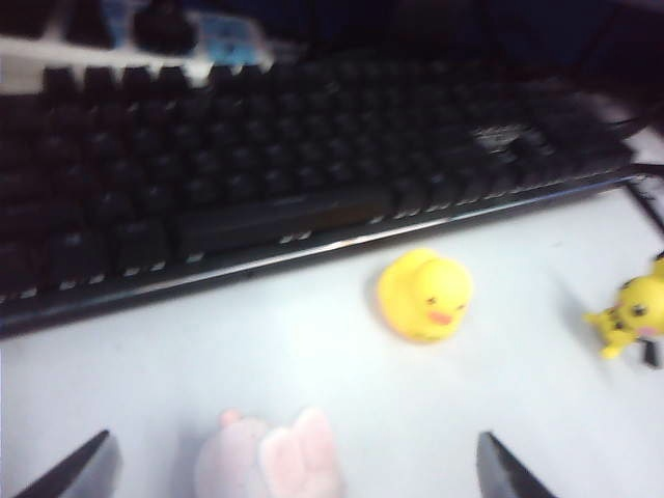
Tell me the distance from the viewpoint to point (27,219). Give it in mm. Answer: 187
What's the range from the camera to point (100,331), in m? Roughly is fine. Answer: 0.20
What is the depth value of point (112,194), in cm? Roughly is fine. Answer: 20
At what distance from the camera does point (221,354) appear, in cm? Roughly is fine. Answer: 20
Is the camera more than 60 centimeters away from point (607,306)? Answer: nope
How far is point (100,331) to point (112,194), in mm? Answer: 58
